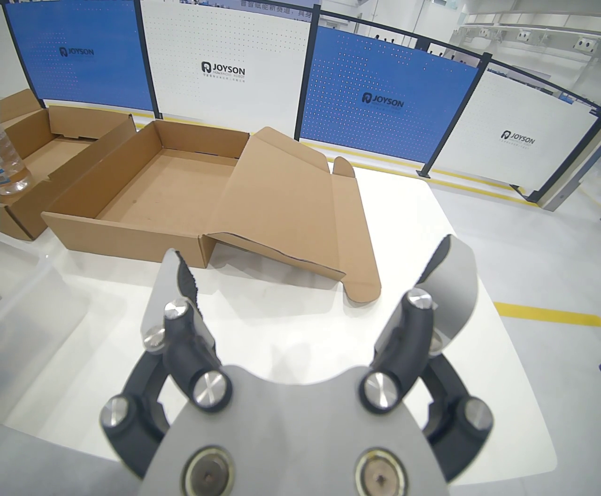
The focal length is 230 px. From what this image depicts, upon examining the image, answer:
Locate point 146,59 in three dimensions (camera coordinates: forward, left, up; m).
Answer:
(1.958, 1.435, 1.669)

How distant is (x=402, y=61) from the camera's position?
1808mm

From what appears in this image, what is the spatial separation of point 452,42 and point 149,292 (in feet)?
11.215

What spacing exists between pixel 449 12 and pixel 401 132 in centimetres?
134.0

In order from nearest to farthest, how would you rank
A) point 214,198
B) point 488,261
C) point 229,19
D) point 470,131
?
point 214,198 → point 488,261 → point 229,19 → point 470,131

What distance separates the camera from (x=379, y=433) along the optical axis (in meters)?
0.051

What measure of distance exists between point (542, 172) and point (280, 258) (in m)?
3.340

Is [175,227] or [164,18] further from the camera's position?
[164,18]

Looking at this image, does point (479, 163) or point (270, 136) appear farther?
point (479, 163)

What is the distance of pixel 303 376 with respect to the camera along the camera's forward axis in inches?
9.72

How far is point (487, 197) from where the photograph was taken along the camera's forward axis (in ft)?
7.220

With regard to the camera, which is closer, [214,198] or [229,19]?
[214,198]

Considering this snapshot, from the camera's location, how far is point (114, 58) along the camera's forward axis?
1.944 m

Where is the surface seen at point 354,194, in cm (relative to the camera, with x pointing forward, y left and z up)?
(50.3, -12.2, 9.9)

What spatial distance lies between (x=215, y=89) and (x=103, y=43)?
1101 mm

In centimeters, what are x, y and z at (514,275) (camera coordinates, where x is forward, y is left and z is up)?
(147.4, -147.7, -25.7)

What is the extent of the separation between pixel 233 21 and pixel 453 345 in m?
2.533

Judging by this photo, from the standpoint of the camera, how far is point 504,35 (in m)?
2.145

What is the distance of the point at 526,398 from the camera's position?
260 millimetres

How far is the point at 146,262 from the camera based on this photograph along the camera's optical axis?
31.1cm

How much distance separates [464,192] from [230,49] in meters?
2.559

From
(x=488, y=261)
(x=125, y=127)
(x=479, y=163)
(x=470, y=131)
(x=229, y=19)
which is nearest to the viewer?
(x=125, y=127)

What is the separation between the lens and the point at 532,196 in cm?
237.1
